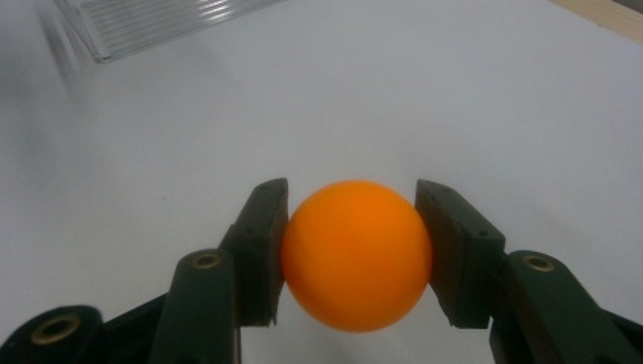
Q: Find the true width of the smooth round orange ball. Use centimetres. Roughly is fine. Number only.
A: 4
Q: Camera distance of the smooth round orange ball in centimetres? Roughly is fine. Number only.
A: 7
